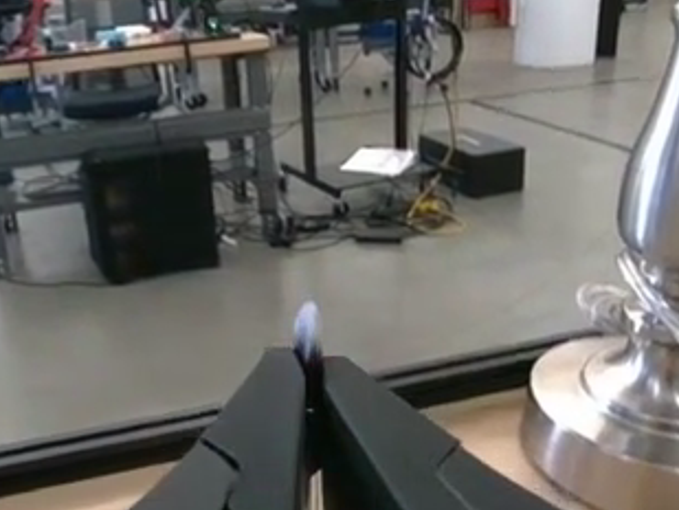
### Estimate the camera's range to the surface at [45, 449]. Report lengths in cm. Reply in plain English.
The surface at [45, 449] lies at roughly 36.0 cm from the camera.

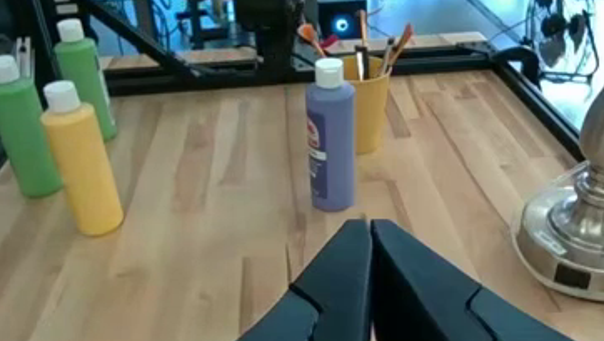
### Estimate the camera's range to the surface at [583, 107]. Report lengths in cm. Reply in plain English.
The surface at [583, 107] lies at roughly 238.1 cm from the camera.

